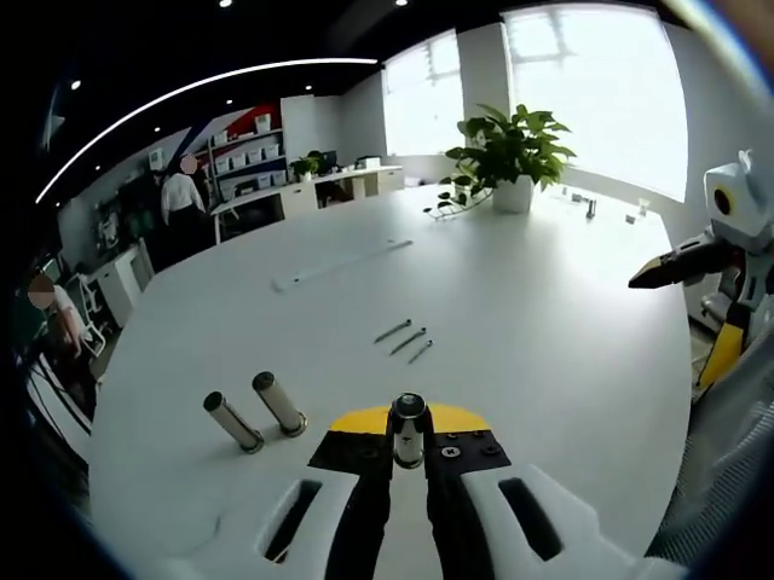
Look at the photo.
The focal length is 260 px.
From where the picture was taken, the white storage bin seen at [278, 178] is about 165 inches away.
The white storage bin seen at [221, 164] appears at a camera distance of 134 inches.
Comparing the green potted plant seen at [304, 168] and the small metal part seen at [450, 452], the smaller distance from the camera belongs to the small metal part.
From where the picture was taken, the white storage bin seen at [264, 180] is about 159 inches away.
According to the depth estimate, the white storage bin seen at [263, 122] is 138 inches from the camera.
